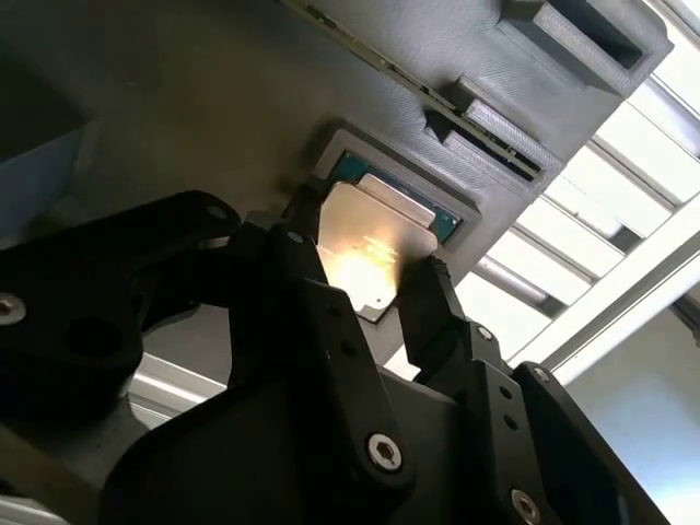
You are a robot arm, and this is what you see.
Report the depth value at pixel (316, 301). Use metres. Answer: 0.087 metres.
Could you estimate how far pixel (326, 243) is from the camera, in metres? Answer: I'd say 0.142 metres.
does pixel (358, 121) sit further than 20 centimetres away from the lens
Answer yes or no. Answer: no
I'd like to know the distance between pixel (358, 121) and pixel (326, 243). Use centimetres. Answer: My estimate is 4.1 centimetres.
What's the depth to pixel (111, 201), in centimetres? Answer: Approximately 15.4 centimetres.
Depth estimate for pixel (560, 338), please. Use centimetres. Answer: It's roughly 20.0 centimetres from the lens.
